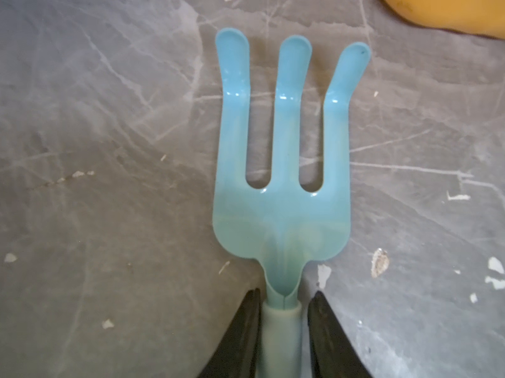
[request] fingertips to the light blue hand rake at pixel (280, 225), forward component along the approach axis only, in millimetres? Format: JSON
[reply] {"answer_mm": 20}
